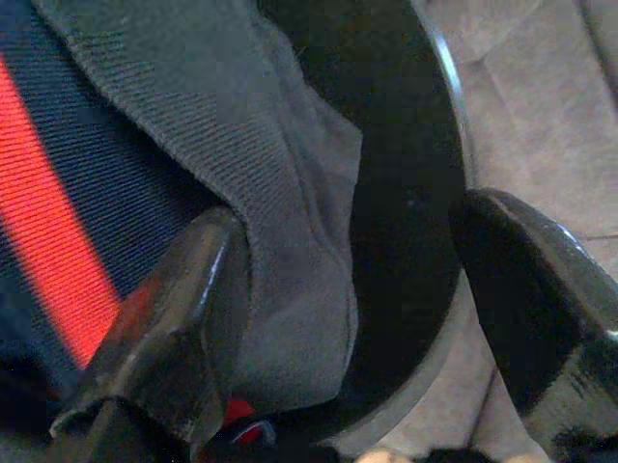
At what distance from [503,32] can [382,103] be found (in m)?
0.619

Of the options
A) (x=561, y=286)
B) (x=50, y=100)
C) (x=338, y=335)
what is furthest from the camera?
(x=338, y=335)

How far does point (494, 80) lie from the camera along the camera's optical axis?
74.0 centimetres

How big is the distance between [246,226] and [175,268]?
23mm

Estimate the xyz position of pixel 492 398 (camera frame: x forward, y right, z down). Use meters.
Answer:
(0.659, 0.308, 0.287)

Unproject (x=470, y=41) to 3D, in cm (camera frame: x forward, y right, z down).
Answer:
(73.4, 30.2, -35.9)

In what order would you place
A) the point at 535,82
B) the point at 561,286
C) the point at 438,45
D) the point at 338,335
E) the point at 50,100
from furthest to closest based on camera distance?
the point at 535,82 → the point at 438,45 → the point at 338,335 → the point at 50,100 → the point at 561,286

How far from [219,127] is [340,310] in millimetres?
94

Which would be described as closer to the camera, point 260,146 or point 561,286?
point 561,286

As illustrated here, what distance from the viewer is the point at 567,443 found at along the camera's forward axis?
6.4 centimetres

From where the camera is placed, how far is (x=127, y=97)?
0.087 m

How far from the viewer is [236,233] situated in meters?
0.078

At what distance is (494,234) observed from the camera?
81 millimetres

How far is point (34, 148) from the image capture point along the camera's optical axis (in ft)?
0.269

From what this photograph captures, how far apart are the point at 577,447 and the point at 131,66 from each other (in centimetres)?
11.3

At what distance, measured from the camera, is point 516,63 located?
0.723 meters

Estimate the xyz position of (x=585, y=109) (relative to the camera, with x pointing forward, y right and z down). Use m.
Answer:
(0.716, 0.507, -0.225)

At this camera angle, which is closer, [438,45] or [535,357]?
[535,357]

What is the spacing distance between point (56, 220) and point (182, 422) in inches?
2.12

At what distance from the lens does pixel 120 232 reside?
0.309 ft

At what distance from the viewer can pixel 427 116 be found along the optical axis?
252 millimetres

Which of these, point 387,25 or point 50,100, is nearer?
point 50,100

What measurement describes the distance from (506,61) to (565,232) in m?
0.794
